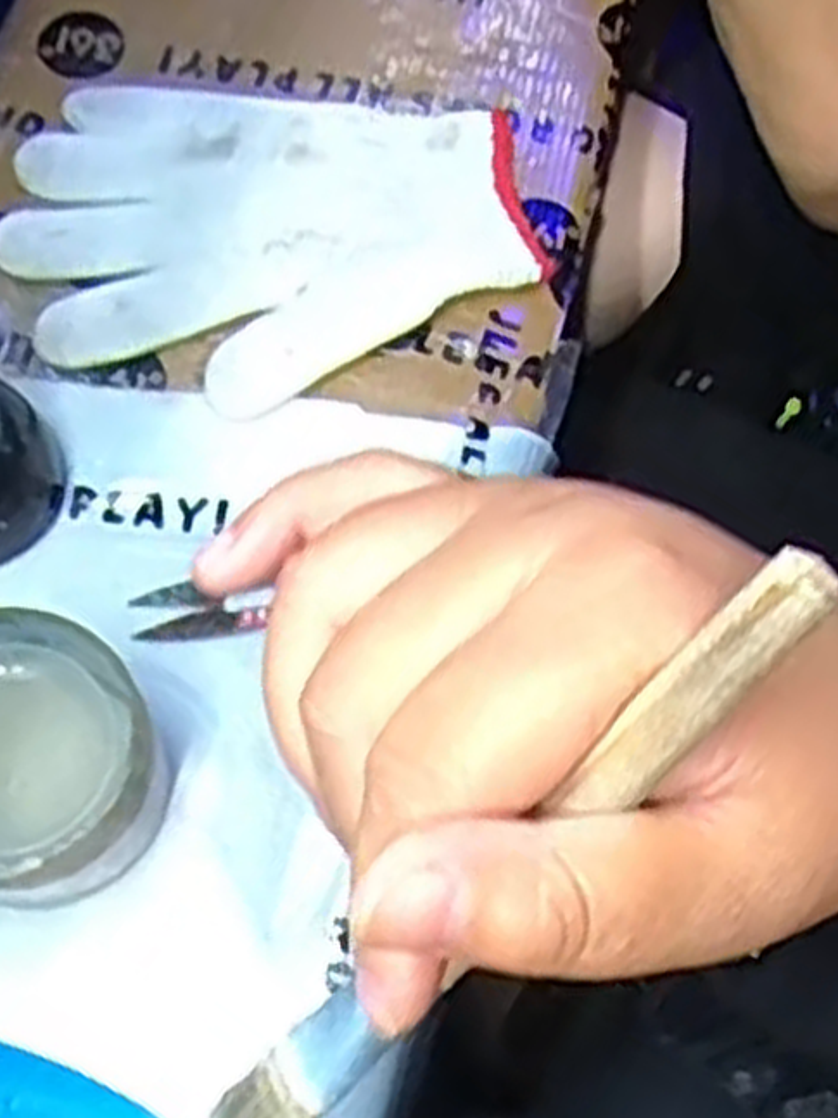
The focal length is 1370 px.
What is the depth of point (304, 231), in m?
0.526
